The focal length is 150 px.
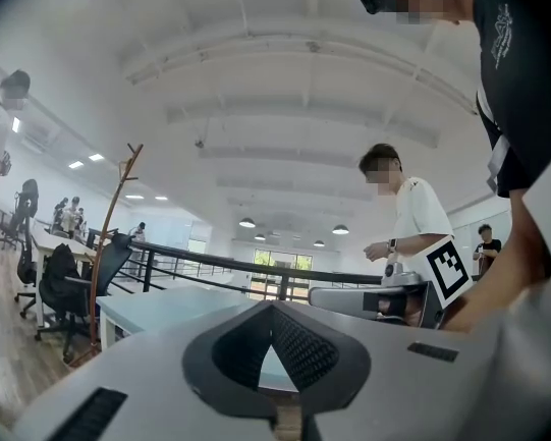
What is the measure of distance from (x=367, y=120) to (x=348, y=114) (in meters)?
0.383

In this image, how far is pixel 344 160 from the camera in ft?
12.527

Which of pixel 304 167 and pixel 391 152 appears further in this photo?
pixel 304 167

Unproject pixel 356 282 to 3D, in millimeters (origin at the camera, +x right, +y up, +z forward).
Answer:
(732, -552, 1240)

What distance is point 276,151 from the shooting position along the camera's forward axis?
3.910m

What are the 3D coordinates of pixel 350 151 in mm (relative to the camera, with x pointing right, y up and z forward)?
(1869, 1714, 3452)

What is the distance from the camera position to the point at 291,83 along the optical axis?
6.893 feet

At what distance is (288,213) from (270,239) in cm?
199.3

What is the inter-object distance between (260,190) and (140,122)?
13.400ft

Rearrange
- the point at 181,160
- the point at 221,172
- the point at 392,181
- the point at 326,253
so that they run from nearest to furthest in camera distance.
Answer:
the point at 392,181 < the point at 181,160 < the point at 221,172 < the point at 326,253

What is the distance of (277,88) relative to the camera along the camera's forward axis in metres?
2.221

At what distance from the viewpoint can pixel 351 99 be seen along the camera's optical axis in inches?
86.02

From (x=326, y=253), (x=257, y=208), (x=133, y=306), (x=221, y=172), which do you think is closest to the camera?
(x=133, y=306)

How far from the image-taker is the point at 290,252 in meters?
8.039

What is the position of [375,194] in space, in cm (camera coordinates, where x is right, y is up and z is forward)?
(338.5, 90.6, 472.8)

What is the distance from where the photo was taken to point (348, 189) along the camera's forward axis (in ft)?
16.133

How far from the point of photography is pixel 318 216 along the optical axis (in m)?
6.471

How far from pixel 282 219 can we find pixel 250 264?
590.6cm

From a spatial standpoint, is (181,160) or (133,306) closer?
(133,306)

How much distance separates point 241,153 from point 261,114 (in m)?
1.515

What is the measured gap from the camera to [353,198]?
16.426ft

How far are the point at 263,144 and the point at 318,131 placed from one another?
4.554ft

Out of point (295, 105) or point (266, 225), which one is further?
point (266, 225)
